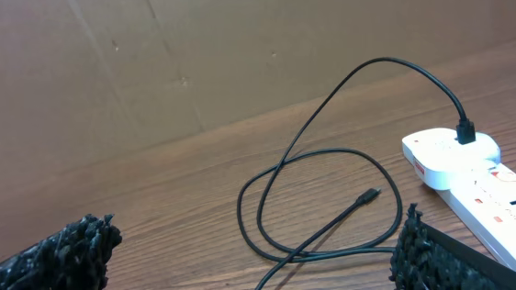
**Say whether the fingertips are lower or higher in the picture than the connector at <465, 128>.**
lower

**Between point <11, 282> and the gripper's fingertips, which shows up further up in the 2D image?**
the gripper's fingertips

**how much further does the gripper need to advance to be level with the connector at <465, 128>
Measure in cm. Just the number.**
17.9

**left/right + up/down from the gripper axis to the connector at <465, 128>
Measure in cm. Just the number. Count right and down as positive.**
(+19.5, +4.7)

